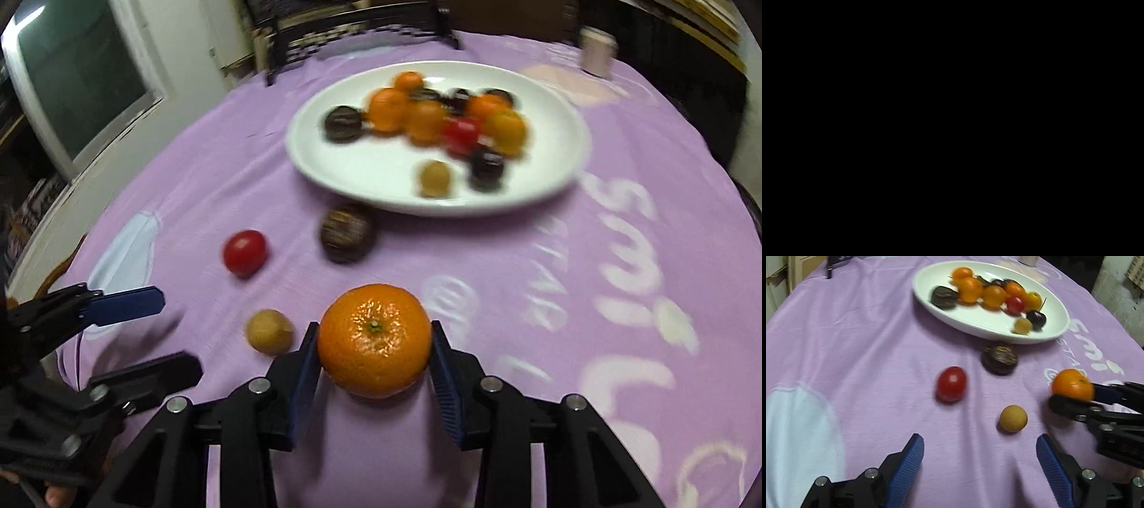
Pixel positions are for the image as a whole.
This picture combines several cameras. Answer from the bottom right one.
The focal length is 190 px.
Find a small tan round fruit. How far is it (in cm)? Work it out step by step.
Position in the image: (1013, 418)
Opposite edges: (1009, 434), (1016, 405)
Span in pixels = √((1016 - 1009)² + (434 - 405)²) = 30 px
True span ≈ 2.5 cm
Depth = focal length × true span / span in pixels = 190 × 2.5 / 30 = 15.8 cm
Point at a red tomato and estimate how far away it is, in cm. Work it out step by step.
Position in the image: (951, 384)
Opposite edges: (949, 403), (953, 366)
Span in pixels = √((953 - 949)² + (403 - 366)²) = 37 px
True span ≈ 3.2 cm
Depth = focal length × true span / span in pixels = 190 × 3.2 / 37 = 16.4 cm
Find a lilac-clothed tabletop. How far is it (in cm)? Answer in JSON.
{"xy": [856, 363], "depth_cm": 16.2}
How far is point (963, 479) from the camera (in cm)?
13.1
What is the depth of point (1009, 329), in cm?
25.2
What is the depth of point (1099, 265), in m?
1.144
